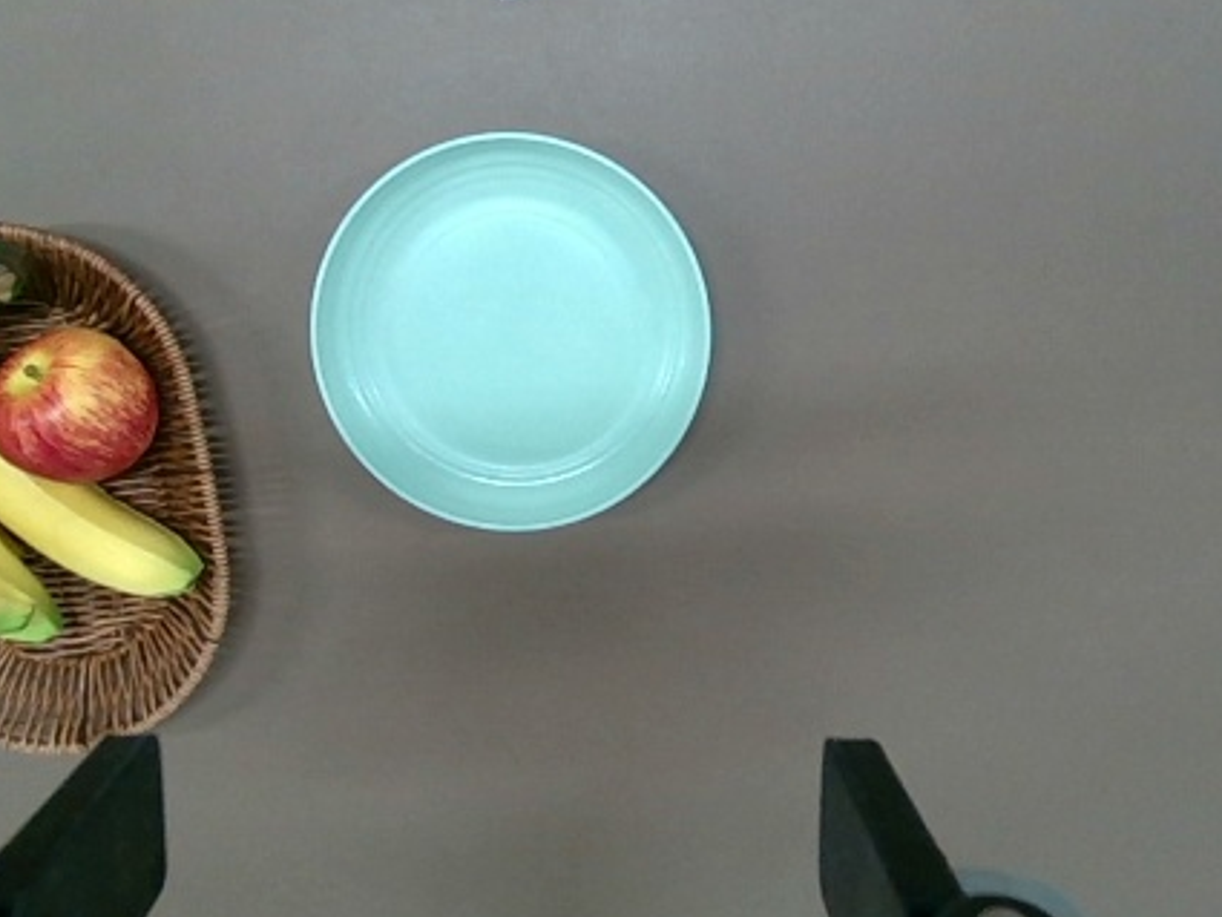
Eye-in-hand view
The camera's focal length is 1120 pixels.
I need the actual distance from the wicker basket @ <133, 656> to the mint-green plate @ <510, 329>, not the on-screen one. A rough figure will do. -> 272 millimeters
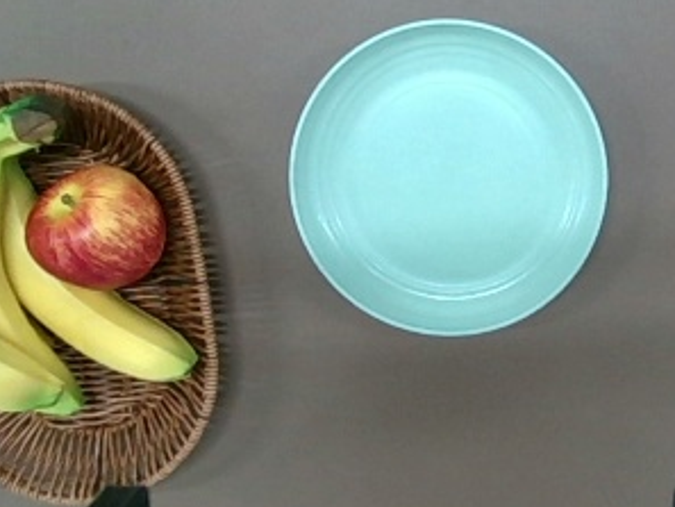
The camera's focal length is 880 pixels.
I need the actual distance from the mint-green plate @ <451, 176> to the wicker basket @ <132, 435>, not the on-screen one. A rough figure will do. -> 280 millimeters
